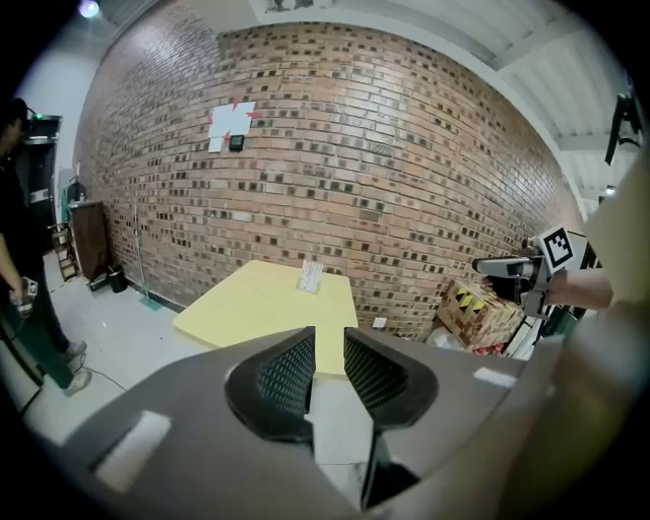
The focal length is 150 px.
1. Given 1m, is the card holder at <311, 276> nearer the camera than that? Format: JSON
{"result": true}
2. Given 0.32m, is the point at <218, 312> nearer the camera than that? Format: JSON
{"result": false}
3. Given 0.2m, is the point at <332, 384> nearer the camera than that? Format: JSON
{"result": false}
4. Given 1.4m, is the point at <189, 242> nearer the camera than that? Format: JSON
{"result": true}
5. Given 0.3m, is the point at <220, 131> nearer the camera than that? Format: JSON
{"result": false}
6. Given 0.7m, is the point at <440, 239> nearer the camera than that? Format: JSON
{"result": false}
